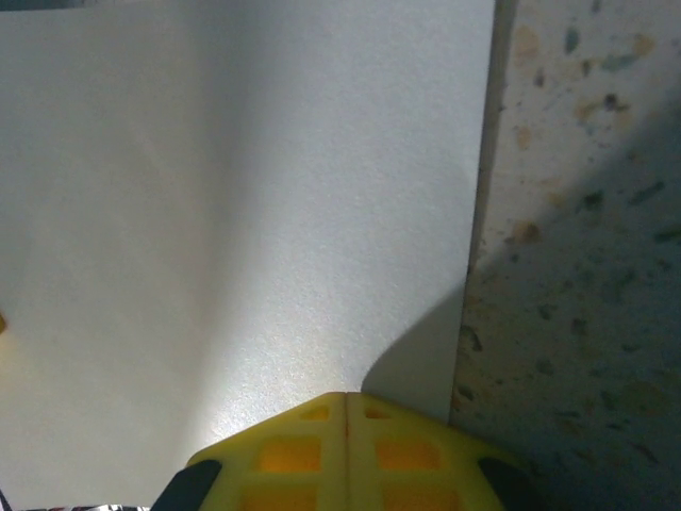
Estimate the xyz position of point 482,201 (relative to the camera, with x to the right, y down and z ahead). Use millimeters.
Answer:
(20, -8, 59)

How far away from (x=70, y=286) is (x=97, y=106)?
60 millimetres

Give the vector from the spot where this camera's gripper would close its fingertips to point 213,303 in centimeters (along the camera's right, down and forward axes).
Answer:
(-3.6, -2.3, 1.8)

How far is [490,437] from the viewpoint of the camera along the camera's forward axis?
0.226 ft

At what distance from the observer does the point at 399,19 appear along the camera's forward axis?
2.38 inches

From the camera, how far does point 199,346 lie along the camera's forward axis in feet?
0.389

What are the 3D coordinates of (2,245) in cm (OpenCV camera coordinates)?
(-11.0, -0.5, 13.4)

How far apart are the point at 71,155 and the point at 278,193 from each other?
0.068 meters

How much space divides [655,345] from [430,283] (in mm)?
31

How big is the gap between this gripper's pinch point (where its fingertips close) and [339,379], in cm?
0.8

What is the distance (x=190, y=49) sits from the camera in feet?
0.298

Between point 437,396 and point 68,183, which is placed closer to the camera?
point 437,396

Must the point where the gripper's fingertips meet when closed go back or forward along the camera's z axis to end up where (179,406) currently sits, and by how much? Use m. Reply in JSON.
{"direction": "forward", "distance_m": 0.039}

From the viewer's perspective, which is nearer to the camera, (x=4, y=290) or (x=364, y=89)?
(x=364, y=89)

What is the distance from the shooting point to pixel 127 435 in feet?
0.488

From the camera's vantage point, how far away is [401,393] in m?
0.081

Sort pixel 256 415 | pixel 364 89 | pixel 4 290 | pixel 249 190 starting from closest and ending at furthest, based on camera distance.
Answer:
1. pixel 364 89
2. pixel 249 190
3. pixel 256 415
4. pixel 4 290

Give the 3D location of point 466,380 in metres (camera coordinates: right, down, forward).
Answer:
(0.021, 0.020, 0.069)

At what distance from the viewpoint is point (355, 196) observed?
76mm

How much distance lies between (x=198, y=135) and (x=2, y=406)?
0.148 m

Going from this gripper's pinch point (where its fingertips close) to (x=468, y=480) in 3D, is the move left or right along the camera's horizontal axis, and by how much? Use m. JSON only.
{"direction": "right", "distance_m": 0.016}

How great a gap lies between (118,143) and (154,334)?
5.6 cm

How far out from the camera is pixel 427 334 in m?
0.073

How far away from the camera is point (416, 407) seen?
79mm

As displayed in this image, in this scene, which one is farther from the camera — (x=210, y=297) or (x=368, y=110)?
(x=210, y=297)

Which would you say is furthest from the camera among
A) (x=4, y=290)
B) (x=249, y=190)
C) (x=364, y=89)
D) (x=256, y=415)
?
(x=4, y=290)

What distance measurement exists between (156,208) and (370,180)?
0.066m
